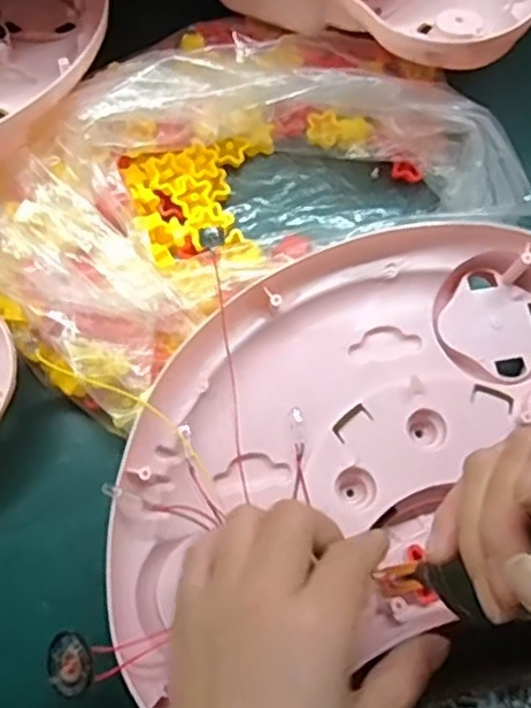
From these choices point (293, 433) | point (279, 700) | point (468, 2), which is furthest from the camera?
point (468, 2)

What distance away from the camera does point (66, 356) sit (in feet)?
1.27

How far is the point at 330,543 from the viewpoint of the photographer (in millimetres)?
336

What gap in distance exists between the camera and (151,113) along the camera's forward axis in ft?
1.38

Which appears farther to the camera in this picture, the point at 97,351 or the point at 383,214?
the point at 383,214

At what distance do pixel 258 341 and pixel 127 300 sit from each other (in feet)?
0.25

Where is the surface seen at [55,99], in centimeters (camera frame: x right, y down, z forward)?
(-12.5, -15.2, 40.8)

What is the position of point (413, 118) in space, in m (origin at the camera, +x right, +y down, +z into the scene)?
(0.091, -0.145, 0.435)

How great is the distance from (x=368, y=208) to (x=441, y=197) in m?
0.05

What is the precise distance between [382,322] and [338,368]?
3.7 centimetres

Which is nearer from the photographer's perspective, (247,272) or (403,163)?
(247,272)

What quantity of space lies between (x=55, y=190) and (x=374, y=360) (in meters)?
0.20

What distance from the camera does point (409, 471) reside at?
1.293 ft

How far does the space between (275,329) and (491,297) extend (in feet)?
0.42

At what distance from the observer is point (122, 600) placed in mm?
346

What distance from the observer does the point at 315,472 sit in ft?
1.27

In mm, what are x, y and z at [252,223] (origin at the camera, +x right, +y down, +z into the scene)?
(-9, -87, 469)

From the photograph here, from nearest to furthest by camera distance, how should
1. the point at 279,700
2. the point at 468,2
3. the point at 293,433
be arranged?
the point at 279,700
the point at 293,433
the point at 468,2

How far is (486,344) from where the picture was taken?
16.42 inches

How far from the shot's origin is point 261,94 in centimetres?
43.7

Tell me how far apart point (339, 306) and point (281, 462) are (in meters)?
0.09

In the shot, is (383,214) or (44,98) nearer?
(44,98)

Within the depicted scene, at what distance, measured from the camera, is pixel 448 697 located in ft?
1.19
